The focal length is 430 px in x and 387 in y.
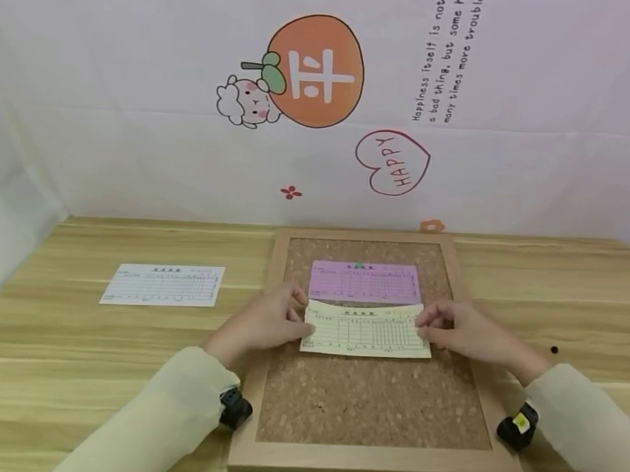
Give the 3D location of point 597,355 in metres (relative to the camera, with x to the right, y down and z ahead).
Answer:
(0.374, 0.176, 0.559)

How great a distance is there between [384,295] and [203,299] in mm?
262

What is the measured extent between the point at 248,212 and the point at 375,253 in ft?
0.761

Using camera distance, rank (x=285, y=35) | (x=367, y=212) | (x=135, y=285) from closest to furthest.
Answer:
(x=285, y=35) < (x=135, y=285) < (x=367, y=212)

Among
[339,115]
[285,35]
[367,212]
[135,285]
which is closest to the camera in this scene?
[285,35]

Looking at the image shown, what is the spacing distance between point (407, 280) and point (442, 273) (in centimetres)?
5.8

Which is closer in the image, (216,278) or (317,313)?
(317,313)

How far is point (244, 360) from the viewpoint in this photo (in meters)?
0.543

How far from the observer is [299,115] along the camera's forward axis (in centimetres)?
57.9

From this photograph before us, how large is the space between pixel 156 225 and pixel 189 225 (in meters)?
0.058

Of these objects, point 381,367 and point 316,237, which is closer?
point 381,367

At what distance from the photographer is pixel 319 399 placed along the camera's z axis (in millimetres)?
502

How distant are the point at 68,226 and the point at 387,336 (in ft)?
1.940

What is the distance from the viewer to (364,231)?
74.1 centimetres

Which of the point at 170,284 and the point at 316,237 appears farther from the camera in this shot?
the point at 316,237

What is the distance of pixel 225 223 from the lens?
772 mm

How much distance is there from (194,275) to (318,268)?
0.627 feet

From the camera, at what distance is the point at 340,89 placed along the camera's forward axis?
544mm

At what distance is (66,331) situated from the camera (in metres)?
0.596

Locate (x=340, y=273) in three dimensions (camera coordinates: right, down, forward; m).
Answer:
(0.039, 0.064, 0.658)

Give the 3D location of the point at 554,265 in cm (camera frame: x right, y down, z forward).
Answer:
(39.2, 5.4, 68.5)

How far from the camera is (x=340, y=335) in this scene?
557mm

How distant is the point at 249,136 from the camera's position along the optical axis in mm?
612
